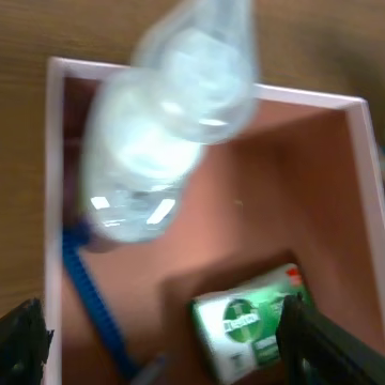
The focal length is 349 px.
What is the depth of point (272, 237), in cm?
28.8
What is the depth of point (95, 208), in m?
0.15
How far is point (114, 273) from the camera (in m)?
0.24
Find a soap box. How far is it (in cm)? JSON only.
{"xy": [245, 332], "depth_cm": 22.9}
